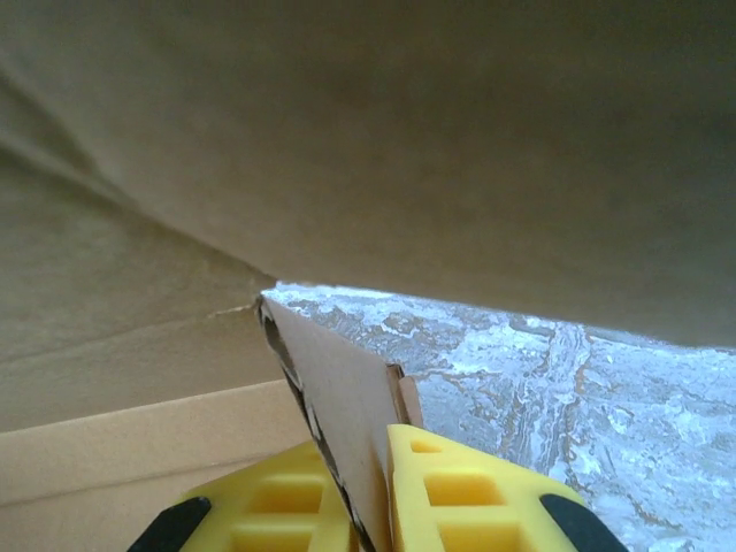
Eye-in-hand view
**Are the camera and the spot at x=654, y=492 separated by more than 83 millimetres? True or false?**
True

**Does the spot at x=316, y=298 or the spot at x=582, y=476 sit farther from the camera? Reply in plain English.**
the spot at x=316, y=298

**Depth of the spot at x=366, y=306 from the viewer? Reply in plain English.**
I'd estimate 290 millimetres.

**what depth is the spot at x=561, y=332 at
Reply in plain English.**
The depth is 251 millimetres.

**What's the range from the camera to the spot at x=335, y=291? Reply in plain English.**
303 millimetres from the camera.

**96 millimetres: is the spot at x=139, y=524 farther than that from the camera? True or false?**
True

**Estimate the distance that separates the spot at x=654, y=492 and the spot at x=561, y=332. Reply in plain English.**
Best guess: 87 millimetres.

